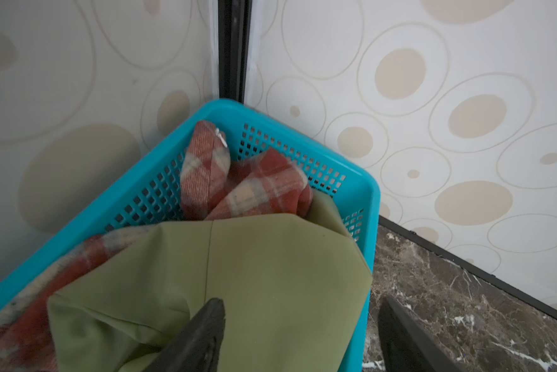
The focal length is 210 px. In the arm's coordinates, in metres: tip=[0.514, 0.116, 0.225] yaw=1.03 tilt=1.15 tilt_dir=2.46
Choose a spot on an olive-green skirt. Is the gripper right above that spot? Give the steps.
Olive-green skirt: at (262, 268)
Going straight down, the gripper lands at: (264, 334)
Error right in the image ≈ -0.008 m
Error up in the image ≈ 0.042 m
Image right, in the arm's axes = (cos(yaw), sin(yaw)) = (cos(1.03), sin(1.03)) = (0.515, 0.857)
Image up, in the arm's axes = (-sin(yaw), cos(yaw)) = (-0.857, 0.515)
Move = error right × image right + error up × image up = -0.008 × (0.515, 0.857) + 0.042 × (-0.857, 0.515) = (-0.040, 0.015) m
Target = tip + move = (0.514, 0.116) + (-0.040, 0.015) = (0.474, 0.131) m
Distance to move = √((-0.040)² + 0.015²) = 0.043 m
Lined up (within 0.02 m)? 0.043 ≥ 0.02, so no
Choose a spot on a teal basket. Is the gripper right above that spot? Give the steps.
Teal basket: at (369, 203)
Going straight down, the gripper lands at: (264, 334)
Error right in the image ≈ 0.128 m
Error up in the image ≈ 0.140 m
Image right, in the arm's axes = (cos(yaw), sin(yaw)) = (cos(1.03), sin(1.03)) = (0.515, 0.857)
Image up, in the arm's axes = (-sin(yaw), cos(yaw)) = (-0.857, 0.515)
Move = error right × image right + error up × image up = 0.128 × (0.515, 0.857) + 0.140 × (-0.857, 0.515) = (-0.054, 0.182) m
Target = tip + move = (0.514, 0.116) + (-0.054, 0.182) = (0.460, 0.298) m
Distance to move = √((-0.054)² + 0.182²) = 0.190 m
Lined up (within 0.02 m)? 0.190 ≥ 0.02, so no
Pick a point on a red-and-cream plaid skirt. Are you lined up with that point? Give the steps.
Red-and-cream plaid skirt: at (255, 187)
Going straight down, the gripper lands at: (264, 334)
Error right in the image ≈ -0.020 m
Error up in the image ≈ 0.131 m
Image right, in the arm's axes = (cos(yaw), sin(yaw)) = (cos(1.03), sin(1.03)) = (0.515, 0.857)
Image up, in the arm's axes = (-sin(yaw), cos(yaw)) = (-0.857, 0.515)
Move = error right × image right + error up × image up = -0.020 × (0.515, 0.857) + 0.131 × (-0.857, 0.515) = (-0.123, 0.050) m
Target = tip + move = (0.514, 0.116) + (-0.123, 0.050) = (0.391, 0.166) m
Distance to move = √((-0.123)² + 0.050²) = 0.133 m
Lined up (within 0.02 m)? 0.133 ≥ 0.02, so no
